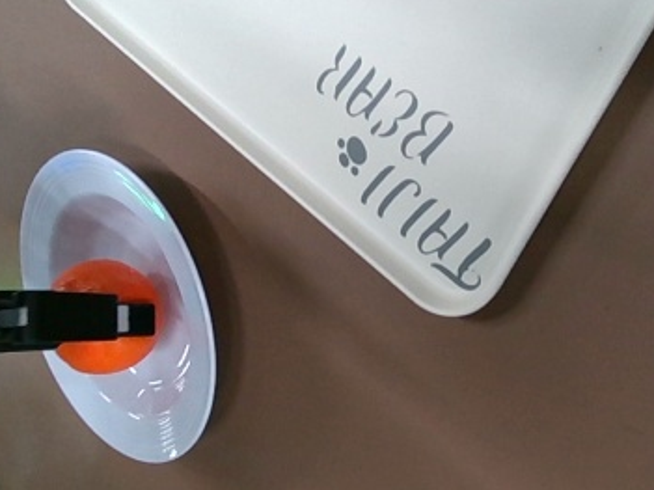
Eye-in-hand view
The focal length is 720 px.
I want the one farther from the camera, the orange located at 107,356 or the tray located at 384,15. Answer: The orange
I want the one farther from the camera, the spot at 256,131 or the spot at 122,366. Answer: The spot at 122,366
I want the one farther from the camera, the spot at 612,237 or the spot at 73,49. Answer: The spot at 73,49
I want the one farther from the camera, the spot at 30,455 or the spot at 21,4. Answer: The spot at 30,455
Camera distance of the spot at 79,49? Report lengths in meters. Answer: 0.527 m
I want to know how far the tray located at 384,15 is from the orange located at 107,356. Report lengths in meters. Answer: 0.284 m
